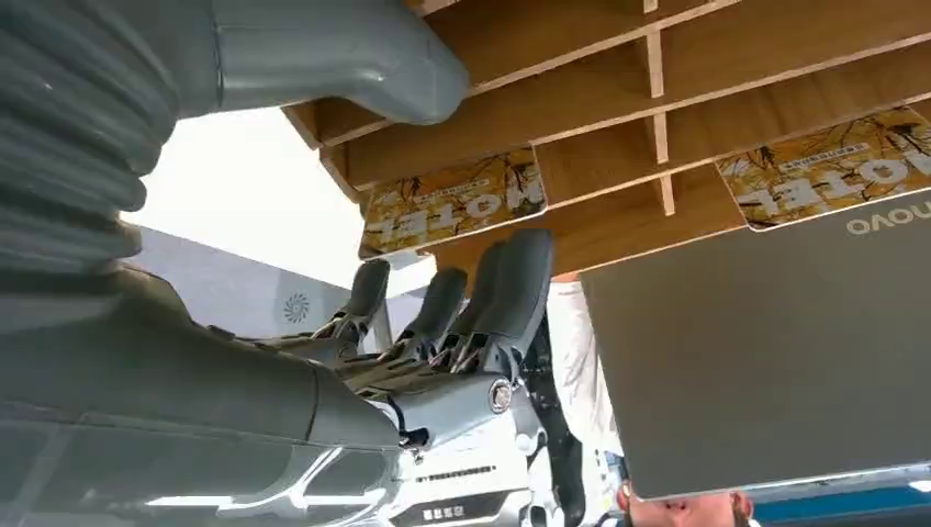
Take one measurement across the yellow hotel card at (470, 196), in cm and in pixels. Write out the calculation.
Actual size ~ 5.4 cm
Endpoints: (364, 225), (541, 178)
Size in the image = sqrt((541 - 364)**2 + (225 - 178)**2) = 183 px
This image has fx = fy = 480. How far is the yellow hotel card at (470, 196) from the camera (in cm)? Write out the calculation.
Distance from the camera = focal length * actual size / size in the image = 480 * 5.4 / 183 = 14.2 cm
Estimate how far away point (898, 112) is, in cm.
13.9
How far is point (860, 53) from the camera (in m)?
0.124
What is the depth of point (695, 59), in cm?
13.6
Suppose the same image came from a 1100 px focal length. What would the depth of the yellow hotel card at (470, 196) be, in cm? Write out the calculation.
Distance from the camera = focal length * actual size / size in the image = 1100 * 5.4 / 183 = 32.5 cm
